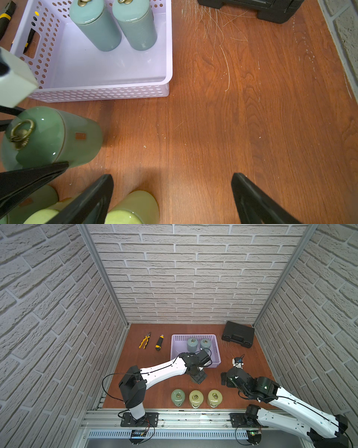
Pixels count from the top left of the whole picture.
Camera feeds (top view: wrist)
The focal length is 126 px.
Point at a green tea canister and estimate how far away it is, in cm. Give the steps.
Pixel: (52, 139)
Endpoints: (51, 108), (52, 162)
Apparent size = √((52 − 51)² + (162 − 108)²) = 54 px
Actual size ≈ 6.4 cm
Distance = focal length × actual size ÷ apparent size = 126 × 6.4 ÷ 54 = 14.9 cm
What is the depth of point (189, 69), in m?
0.303
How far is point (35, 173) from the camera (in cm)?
14.4
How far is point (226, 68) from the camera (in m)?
0.295
